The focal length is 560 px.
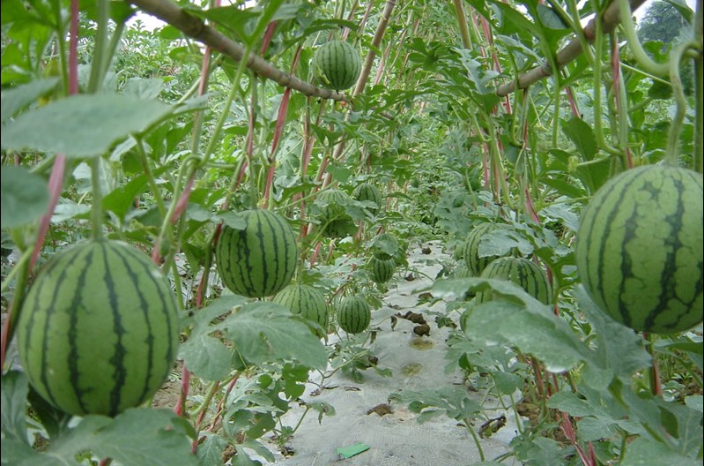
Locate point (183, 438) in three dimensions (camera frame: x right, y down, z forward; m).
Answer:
(-0.20, 0.24, 0.66)

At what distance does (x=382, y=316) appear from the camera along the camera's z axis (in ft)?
16.6

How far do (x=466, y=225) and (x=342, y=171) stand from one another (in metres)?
0.81

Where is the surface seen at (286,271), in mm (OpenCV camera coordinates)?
(-167, 98, 1437)

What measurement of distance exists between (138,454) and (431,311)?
14.9 ft

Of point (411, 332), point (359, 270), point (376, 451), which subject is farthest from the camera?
point (411, 332)

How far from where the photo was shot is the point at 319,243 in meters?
3.29

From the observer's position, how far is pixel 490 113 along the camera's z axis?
2.03 meters

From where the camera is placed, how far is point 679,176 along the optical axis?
75cm

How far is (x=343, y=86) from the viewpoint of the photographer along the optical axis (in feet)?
7.80

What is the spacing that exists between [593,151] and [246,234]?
843 mm

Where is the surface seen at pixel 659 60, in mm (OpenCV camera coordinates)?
(834, -467, 1525)

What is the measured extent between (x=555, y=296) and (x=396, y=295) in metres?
4.32

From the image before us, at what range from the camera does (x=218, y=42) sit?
115cm

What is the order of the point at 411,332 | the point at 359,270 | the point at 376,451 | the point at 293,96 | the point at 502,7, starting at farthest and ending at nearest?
the point at 411,332 → the point at 359,270 → the point at 376,451 → the point at 293,96 → the point at 502,7

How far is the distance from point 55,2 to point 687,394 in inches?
141

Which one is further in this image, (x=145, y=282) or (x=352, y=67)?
(x=352, y=67)

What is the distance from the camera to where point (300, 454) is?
2.81 meters

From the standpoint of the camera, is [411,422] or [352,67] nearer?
[352,67]

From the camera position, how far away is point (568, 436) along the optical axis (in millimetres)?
1761

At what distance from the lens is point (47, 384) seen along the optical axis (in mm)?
657

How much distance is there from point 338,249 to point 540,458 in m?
3.22
